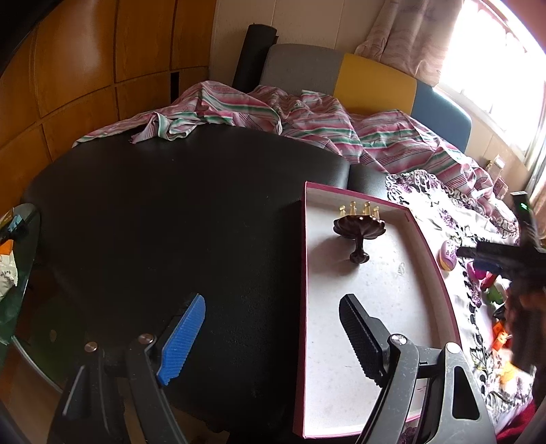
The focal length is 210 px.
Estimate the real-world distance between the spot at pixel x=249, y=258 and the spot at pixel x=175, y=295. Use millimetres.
91 millimeters
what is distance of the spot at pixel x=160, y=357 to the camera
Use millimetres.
62 millimeters
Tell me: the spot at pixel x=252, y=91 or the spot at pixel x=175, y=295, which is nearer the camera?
the spot at pixel x=175, y=295
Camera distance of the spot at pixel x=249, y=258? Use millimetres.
235 millimeters
